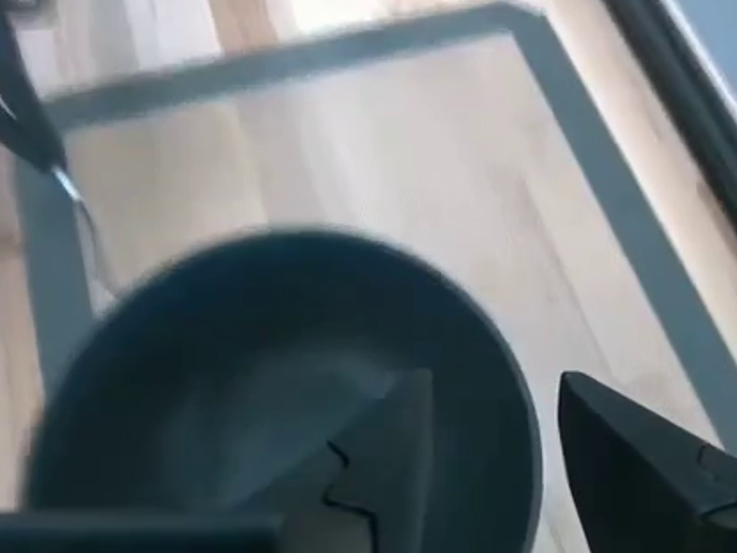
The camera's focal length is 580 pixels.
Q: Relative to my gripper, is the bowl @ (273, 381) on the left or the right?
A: left
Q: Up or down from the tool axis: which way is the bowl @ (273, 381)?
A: down
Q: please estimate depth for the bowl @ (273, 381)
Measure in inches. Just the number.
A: 8.7
